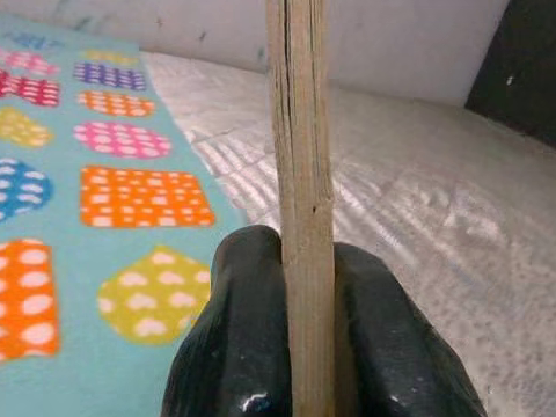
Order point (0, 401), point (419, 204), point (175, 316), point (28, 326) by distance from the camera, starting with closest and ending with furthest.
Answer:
point (0, 401), point (28, 326), point (175, 316), point (419, 204)

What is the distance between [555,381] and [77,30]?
1202mm

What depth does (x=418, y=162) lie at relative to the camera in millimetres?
896

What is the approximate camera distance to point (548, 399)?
35.5cm

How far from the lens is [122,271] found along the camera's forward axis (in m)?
0.37

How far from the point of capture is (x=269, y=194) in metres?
0.58

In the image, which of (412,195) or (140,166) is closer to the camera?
(140,166)

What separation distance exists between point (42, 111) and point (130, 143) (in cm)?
13.2

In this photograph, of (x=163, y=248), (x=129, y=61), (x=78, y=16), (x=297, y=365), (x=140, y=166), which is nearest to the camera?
(x=297, y=365)

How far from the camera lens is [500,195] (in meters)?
0.84

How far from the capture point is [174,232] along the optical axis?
1.442ft

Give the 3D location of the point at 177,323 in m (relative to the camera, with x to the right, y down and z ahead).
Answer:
(-0.070, 0.081, 0.325)

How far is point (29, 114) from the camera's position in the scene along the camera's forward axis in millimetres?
615

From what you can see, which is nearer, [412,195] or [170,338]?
[170,338]

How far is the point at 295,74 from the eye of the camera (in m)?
0.08

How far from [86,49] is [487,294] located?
91.3 cm

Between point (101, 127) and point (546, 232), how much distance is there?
0.66 m

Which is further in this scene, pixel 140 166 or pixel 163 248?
pixel 140 166

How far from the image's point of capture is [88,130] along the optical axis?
0.62 m

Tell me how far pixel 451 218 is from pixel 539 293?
6.95 inches

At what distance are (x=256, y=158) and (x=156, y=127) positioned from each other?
0.504 ft

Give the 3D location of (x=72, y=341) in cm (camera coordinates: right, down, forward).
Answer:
(-12.8, 8.3, 28.8)

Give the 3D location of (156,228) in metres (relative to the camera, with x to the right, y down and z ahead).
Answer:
(-0.113, 0.019, 0.439)
